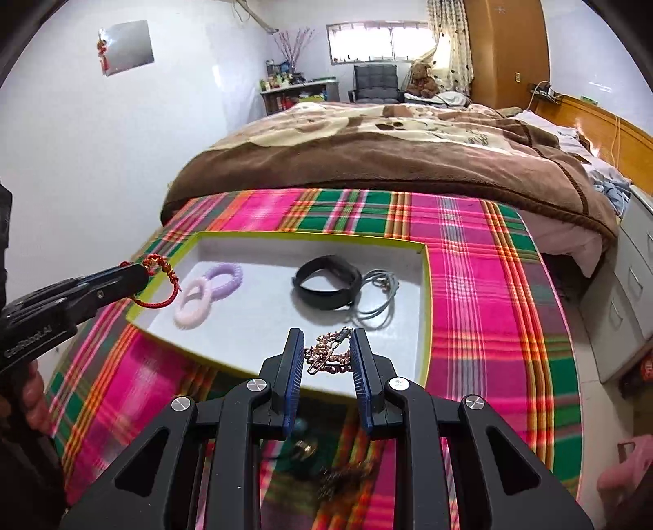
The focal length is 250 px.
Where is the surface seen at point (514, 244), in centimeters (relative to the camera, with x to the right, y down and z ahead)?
(24.1, -3.7, 25.2)

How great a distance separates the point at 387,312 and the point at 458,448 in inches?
6.22

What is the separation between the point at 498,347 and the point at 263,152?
83.7 cm

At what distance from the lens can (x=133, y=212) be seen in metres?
1.17

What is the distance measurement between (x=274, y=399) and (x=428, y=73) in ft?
9.38

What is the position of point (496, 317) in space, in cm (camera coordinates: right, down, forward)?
(15.8, 4.0, 19.0)

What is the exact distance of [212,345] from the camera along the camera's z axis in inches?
8.24

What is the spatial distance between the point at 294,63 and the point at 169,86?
1657mm

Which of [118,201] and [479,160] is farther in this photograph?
[118,201]

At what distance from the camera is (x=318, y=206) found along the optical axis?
1.183 ft

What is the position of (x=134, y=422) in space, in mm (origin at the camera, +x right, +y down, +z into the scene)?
(-178, 138, 151)

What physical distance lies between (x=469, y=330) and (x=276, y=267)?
206 millimetres

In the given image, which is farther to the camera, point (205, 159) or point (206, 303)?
point (205, 159)

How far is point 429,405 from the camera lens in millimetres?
66

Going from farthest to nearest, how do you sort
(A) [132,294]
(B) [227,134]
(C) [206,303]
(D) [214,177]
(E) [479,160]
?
(B) [227,134] → (D) [214,177] → (E) [479,160] → (C) [206,303] → (A) [132,294]

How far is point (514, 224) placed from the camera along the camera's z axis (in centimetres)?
28.0

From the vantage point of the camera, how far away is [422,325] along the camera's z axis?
18.7cm

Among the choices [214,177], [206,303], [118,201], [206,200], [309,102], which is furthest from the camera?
[309,102]

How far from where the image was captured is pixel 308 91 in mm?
2150

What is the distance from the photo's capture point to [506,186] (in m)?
0.52

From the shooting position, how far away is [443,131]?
2.709 feet

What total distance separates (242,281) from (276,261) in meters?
0.04
